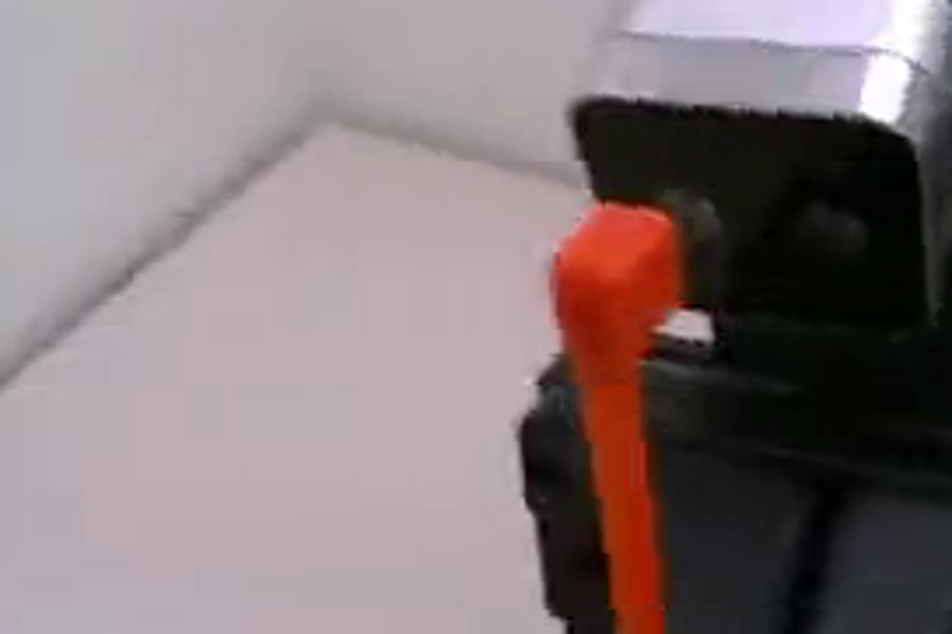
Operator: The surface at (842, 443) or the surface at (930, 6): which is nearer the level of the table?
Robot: the surface at (842, 443)
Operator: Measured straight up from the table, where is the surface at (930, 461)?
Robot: 0.385 metres
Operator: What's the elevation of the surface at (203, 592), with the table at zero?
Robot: 0.000 metres
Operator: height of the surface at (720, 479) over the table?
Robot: 0.379 metres
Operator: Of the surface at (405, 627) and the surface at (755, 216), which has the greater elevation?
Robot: the surface at (755, 216)
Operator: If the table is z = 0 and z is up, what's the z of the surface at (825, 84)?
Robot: 0.439 metres
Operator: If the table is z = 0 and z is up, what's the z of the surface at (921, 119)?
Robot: 0.437 metres
